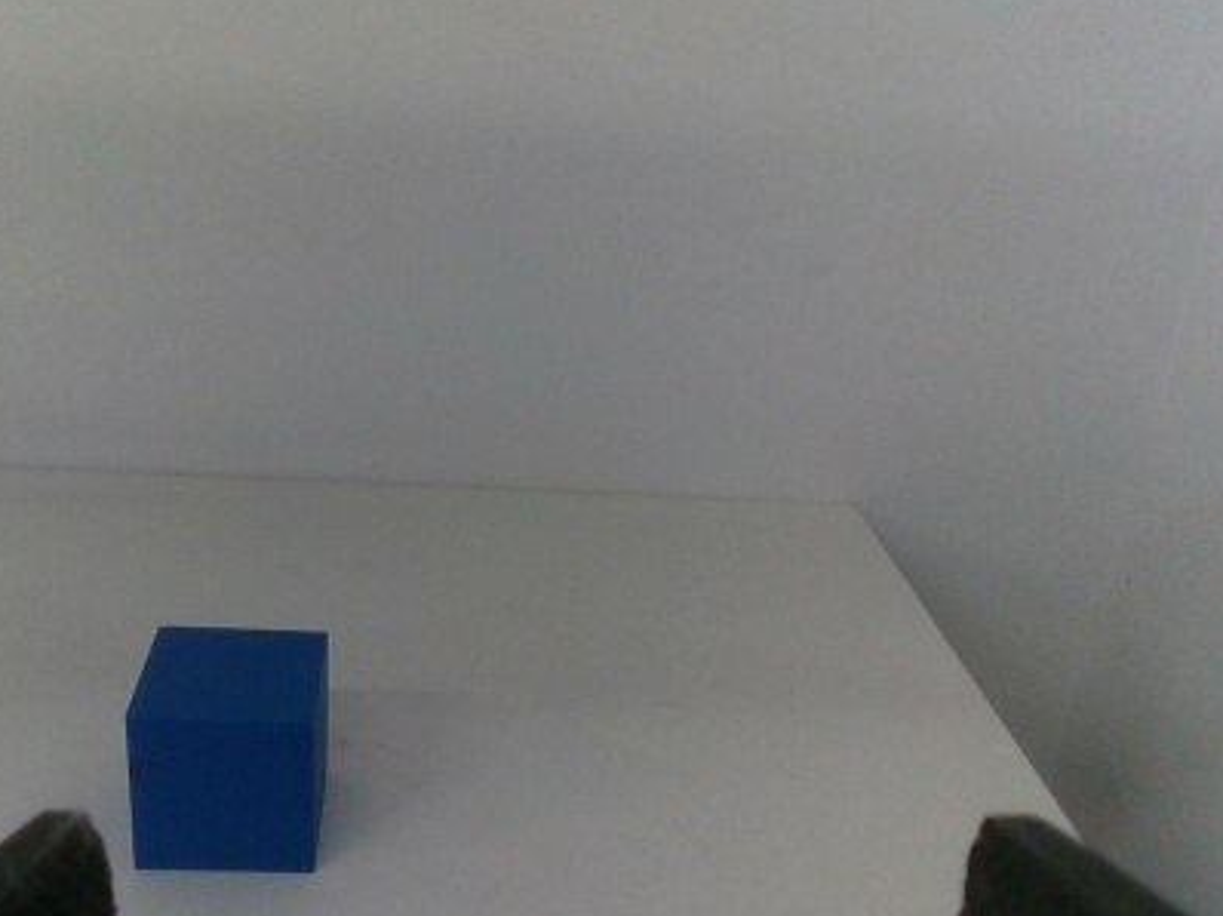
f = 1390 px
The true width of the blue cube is 5.2 cm.
